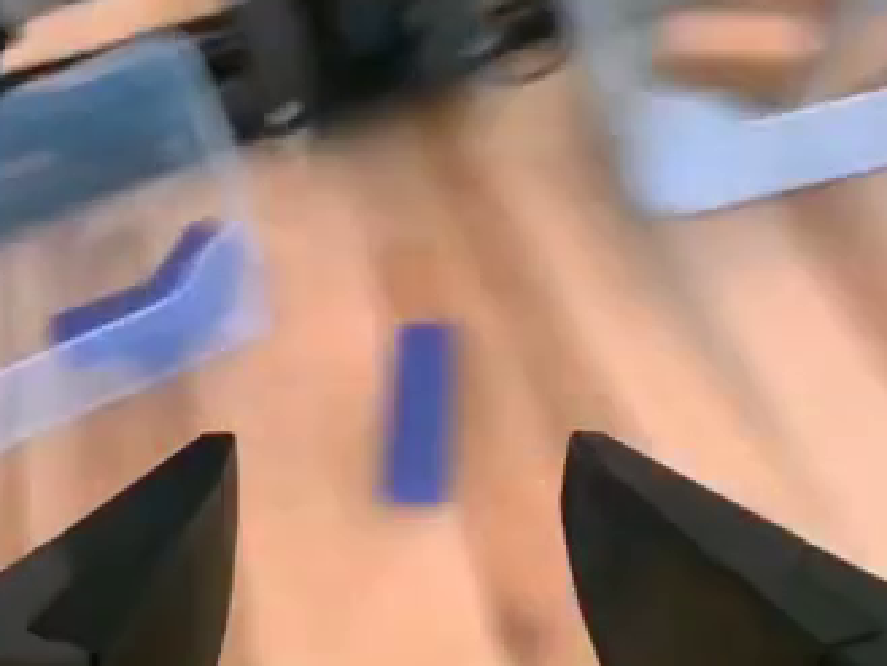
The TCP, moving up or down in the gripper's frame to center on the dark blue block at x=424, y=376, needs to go 3.6 in down.
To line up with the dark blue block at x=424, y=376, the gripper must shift right.
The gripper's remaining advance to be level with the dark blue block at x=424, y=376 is 9.3 in.
